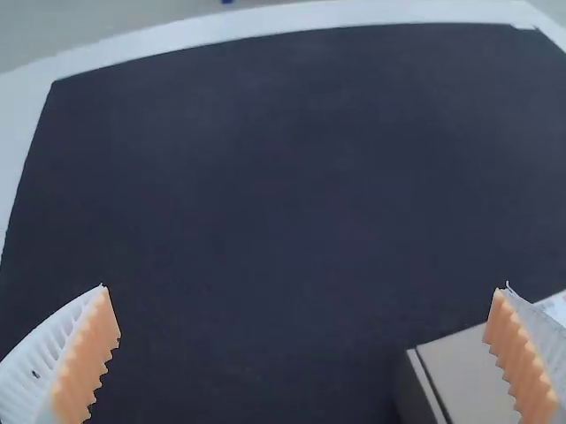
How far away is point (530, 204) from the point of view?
530 millimetres

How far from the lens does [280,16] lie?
0.896 meters

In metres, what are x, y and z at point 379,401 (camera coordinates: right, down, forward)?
(0.062, 0.151, 0.379)

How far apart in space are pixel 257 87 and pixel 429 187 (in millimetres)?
306

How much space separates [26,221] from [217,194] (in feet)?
0.844

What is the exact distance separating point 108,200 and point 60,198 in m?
0.076

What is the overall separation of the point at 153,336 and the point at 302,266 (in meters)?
0.162

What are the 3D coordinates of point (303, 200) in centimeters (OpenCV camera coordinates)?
(-0.1, -2.2, 53.9)

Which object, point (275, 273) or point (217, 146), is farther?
point (217, 146)

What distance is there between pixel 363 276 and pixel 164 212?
23.2 centimetres

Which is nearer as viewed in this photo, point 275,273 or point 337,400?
point 337,400

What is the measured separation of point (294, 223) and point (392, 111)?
24.5cm

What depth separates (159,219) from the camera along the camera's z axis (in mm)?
525

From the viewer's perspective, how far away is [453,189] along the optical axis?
21.59 inches

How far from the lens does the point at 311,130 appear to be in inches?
24.66

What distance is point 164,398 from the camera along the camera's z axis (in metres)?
0.380

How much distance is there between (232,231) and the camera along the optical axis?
510mm

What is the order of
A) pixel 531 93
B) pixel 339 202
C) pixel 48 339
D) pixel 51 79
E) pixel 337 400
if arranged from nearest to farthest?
pixel 48 339, pixel 337 400, pixel 339 202, pixel 531 93, pixel 51 79

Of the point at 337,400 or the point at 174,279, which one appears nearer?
the point at 337,400

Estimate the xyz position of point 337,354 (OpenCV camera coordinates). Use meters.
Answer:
(0.028, 0.116, 0.411)

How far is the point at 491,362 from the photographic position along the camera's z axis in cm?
29.9

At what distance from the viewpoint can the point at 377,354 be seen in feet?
1.345

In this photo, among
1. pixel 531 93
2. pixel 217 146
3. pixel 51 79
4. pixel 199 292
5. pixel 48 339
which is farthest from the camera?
pixel 51 79
